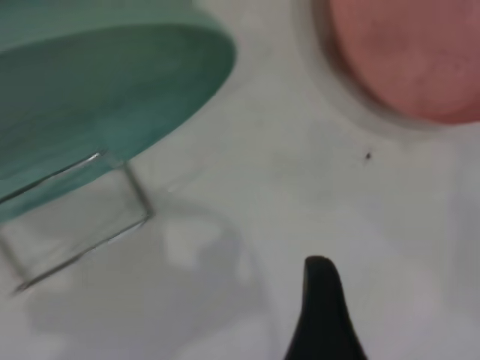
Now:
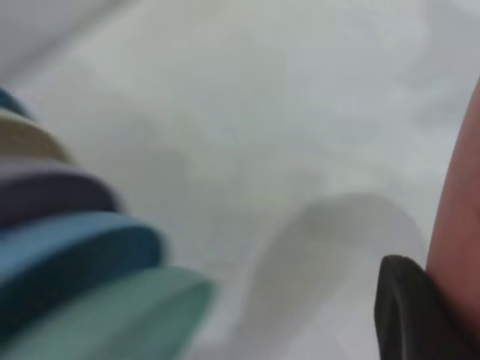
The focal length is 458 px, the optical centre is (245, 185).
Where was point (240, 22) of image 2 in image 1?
out of view
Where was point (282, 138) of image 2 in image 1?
out of view
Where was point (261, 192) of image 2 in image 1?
[278, 26]
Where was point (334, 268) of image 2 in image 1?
[326, 127]
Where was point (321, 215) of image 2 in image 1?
[330, 72]
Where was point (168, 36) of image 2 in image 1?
out of view
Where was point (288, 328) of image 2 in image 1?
[265, 170]
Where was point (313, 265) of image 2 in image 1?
[308, 119]
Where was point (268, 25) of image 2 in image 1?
out of view
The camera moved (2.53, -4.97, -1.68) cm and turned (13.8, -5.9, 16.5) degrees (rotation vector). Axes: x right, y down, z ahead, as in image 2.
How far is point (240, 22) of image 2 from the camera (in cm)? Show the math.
Same point in image 1: out of view, so can't triangulate
Estimated depth ≈ 46.0 cm
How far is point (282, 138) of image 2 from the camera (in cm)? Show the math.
Same point in image 1: out of view, so can't triangulate
Estimated depth ≈ 41.7 cm
